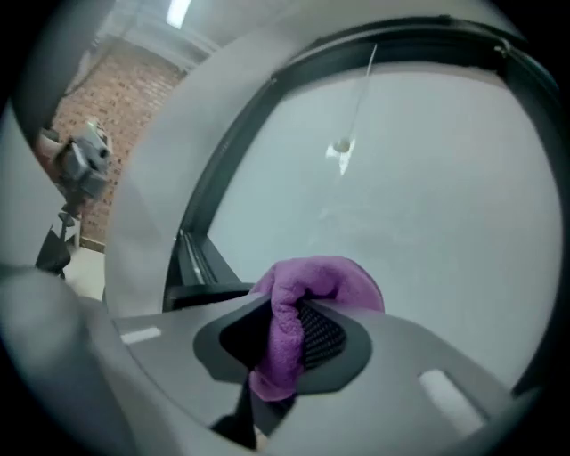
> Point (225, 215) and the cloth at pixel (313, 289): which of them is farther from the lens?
Point (225, 215)
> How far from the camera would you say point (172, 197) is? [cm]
42.7 cm
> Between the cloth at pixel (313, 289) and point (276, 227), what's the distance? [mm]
190 mm
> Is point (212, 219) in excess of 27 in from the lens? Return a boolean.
False
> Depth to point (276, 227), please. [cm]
27.6 cm
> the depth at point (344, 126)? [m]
0.245 m
